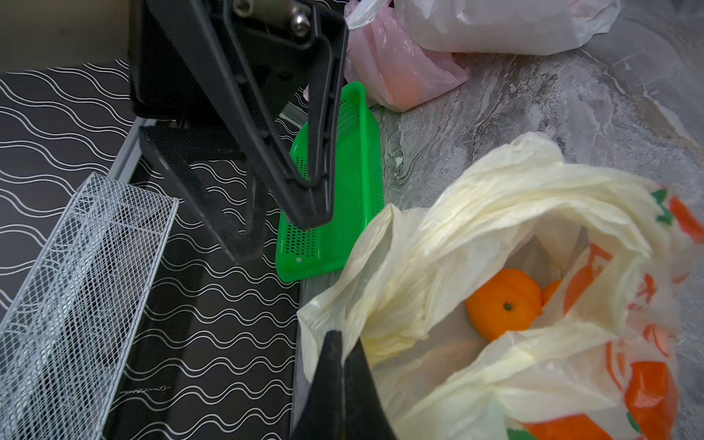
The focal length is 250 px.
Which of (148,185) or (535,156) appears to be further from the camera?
(148,185)

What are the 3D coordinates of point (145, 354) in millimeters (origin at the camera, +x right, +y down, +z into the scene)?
(-332, 226, 407)

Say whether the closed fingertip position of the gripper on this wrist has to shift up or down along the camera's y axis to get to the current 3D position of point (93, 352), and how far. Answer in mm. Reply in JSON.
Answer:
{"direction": "down", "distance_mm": 100}

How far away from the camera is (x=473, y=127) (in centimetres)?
39.1

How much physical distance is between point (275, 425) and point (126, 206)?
18.52 inches

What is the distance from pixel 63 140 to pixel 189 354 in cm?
40.9

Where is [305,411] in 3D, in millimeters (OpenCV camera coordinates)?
(-10, 47, 61)

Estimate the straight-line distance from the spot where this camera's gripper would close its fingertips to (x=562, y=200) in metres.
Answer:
0.107

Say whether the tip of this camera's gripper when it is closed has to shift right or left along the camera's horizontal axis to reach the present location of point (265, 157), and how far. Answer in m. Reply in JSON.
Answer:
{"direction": "left", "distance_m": 0.025}

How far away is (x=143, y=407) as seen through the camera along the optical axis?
0.384 meters

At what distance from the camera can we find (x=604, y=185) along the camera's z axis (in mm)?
106

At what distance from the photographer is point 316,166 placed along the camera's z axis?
0.090 m

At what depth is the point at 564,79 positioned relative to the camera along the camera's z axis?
0.317 m

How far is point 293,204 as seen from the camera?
80 mm

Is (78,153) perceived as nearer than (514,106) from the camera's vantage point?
No

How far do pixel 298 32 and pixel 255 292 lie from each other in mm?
566

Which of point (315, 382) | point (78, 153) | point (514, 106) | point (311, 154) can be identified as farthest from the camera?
point (78, 153)

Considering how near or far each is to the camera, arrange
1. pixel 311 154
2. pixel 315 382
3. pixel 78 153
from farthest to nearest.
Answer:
pixel 78 153, pixel 311 154, pixel 315 382

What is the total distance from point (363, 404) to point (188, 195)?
10.5 centimetres

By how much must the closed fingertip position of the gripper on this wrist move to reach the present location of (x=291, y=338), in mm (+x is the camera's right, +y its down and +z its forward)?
(-131, 238, 487)

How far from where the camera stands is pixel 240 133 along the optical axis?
0.076m

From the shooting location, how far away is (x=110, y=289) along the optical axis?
11.83 inches

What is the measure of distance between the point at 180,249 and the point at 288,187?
52.6 centimetres

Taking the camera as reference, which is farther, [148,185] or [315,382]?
[148,185]

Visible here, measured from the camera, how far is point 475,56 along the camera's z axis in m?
0.427

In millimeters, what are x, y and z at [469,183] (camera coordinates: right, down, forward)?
(55, -10, 109)

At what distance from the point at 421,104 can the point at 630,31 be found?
273mm
